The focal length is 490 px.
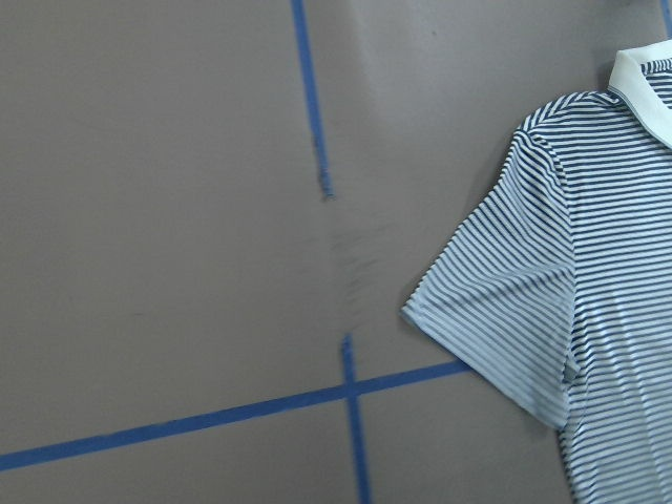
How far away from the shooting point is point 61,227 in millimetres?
331

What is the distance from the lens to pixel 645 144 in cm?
46.9

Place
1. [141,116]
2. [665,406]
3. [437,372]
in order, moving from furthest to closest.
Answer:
1. [665,406]
2. [437,372]
3. [141,116]

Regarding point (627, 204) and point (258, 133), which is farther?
point (627, 204)

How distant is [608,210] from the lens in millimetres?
446

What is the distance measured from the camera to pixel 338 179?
0.386 metres

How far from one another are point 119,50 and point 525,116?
1.122ft

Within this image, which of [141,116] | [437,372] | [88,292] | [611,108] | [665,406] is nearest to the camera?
[88,292]

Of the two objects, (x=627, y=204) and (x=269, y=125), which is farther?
(x=627, y=204)

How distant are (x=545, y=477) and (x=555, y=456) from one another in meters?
0.019

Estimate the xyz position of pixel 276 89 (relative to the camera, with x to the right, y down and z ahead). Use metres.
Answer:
(-0.047, -0.130, 0.383)

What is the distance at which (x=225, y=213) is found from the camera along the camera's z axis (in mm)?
360

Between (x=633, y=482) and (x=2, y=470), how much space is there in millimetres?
483

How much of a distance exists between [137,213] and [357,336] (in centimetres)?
18.4

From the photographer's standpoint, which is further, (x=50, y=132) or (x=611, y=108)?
(x=611, y=108)

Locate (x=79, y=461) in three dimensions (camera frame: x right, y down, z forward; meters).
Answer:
(-0.166, 0.134, 0.315)

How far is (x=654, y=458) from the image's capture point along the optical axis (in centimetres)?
42.5

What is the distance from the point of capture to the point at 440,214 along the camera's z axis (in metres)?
0.406

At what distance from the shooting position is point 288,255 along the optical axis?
368 millimetres

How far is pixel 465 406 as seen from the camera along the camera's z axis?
0.388m

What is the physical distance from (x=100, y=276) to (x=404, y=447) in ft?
0.830

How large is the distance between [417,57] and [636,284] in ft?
0.933

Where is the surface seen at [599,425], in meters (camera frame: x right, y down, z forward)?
(0.224, 0.146, 0.416)
